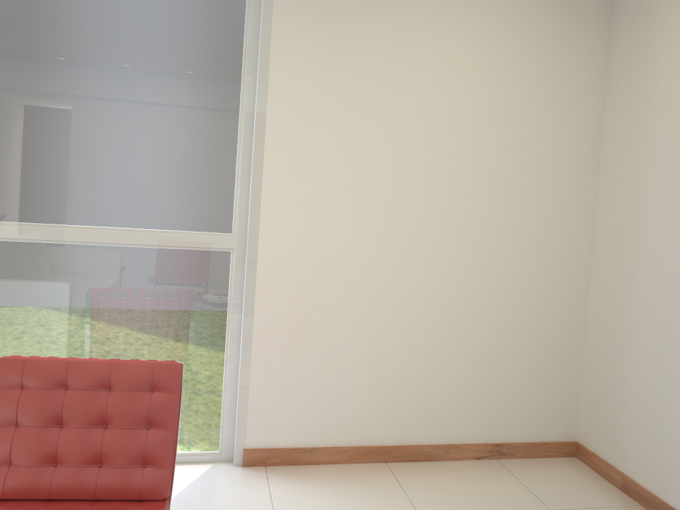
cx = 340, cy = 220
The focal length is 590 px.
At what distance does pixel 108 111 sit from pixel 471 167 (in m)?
2.03

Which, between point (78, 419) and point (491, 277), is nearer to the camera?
point (78, 419)

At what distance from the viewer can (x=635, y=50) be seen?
11.1ft

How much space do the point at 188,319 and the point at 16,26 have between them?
68.3 inches

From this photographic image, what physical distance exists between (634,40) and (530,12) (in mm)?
608

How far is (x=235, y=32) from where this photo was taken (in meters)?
3.19

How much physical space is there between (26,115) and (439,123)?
2.21 meters

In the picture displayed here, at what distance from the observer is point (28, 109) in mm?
2997

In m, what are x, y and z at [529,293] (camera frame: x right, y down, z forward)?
(1.15, 0.45, 3.56)

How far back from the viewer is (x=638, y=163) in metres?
3.29

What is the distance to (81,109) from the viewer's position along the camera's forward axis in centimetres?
305

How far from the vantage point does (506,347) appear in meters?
3.55

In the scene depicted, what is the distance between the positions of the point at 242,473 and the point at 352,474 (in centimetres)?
60

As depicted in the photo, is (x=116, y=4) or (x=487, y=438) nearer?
(x=116, y=4)

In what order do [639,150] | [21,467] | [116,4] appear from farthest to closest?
[639,150] → [116,4] → [21,467]

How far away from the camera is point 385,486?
3124mm

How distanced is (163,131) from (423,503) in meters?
2.35

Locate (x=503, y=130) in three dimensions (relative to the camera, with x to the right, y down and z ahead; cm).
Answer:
(97, -53, 347)

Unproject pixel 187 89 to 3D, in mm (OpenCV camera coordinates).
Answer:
(-817, -702, 3153)

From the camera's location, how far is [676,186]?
301 cm

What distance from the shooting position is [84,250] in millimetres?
3084

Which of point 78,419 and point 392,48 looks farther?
point 392,48

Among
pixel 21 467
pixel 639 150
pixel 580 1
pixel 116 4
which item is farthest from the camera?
pixel 580 1
